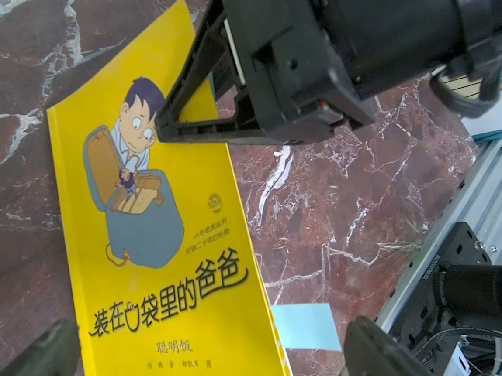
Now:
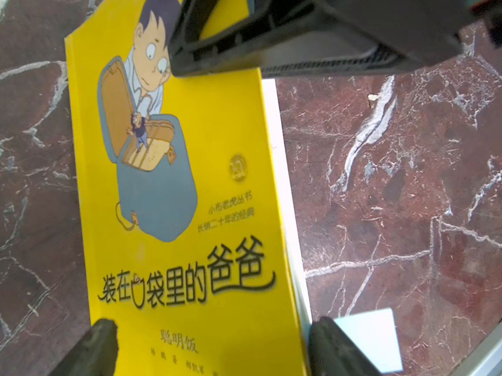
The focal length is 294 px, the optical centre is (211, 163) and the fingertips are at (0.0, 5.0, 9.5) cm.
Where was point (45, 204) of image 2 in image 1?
out of view
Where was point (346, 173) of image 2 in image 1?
[260, 212]
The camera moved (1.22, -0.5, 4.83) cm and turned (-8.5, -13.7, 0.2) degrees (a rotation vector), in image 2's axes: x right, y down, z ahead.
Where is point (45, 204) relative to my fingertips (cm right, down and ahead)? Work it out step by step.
Same point in image 1: out of view, so can't triangulate
Depth ≈ 19.5 cm
Right of the camera ≈ -11.0 cm
Down from the camera ≈ 2.5 cm
Offset = (right, down, depth) − fingertips = (-11.0, 2.5, 19.5) − (0.0, 5.0, 9.5) = (-11.0, -2.5, 10.0) cm
If I closed now, would that point be between the fingertips? no
